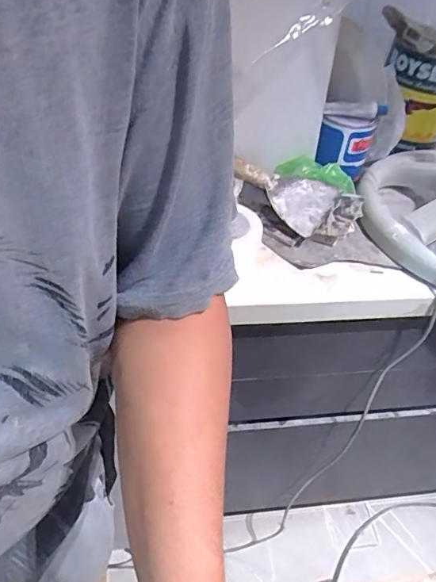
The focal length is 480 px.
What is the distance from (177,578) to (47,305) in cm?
15.9

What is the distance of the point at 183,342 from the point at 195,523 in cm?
11.0

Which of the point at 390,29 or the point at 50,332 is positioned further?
the point at 390,29

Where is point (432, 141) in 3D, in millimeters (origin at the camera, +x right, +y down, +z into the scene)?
(432, -301, 966)

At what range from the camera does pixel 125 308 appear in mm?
322

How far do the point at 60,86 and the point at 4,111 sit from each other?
0.026m

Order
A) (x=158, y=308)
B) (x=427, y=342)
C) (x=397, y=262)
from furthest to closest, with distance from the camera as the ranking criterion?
(x=427, y=342), (x=397, y=262), (x=158, y=308)

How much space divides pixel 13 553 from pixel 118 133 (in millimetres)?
348

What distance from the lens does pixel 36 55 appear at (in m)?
0.189

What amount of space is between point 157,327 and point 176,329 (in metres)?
0.013

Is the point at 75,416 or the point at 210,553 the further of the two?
the point at 75,416

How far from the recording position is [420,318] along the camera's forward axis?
0.724 metres

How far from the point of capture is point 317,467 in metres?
1.064

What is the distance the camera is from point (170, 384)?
0.996ft

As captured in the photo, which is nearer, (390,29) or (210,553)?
(210,553)

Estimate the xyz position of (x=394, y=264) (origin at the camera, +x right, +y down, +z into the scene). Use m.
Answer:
(0.268, -0.040, 0.726)

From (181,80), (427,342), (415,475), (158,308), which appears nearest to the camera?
(181,80)

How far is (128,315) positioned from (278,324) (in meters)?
0.425

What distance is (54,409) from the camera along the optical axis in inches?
12.15

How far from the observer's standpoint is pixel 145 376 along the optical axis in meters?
0.312

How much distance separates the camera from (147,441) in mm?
293

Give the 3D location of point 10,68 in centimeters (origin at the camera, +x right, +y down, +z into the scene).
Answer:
(-7.9, -8.5, 18.5)

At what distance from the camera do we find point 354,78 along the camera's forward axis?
0.889 meters
